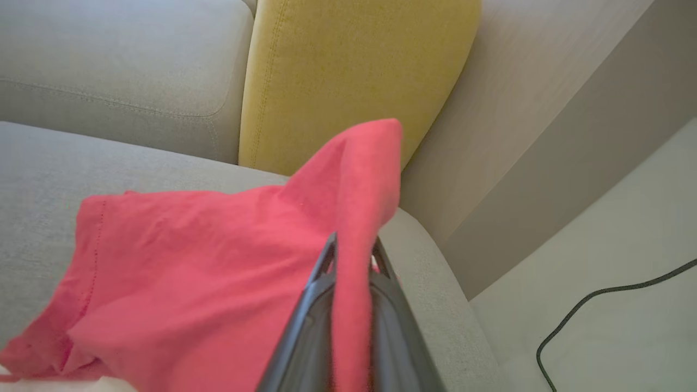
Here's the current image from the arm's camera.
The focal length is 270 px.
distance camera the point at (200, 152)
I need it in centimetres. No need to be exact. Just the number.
45
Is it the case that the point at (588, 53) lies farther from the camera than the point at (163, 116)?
No.
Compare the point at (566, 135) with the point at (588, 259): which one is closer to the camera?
point at (566, 135)
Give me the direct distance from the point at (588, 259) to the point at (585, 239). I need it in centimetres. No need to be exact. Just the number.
3
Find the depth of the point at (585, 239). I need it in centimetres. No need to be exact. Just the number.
46
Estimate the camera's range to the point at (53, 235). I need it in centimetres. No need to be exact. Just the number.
18
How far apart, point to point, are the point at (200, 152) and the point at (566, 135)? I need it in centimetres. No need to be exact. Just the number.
54
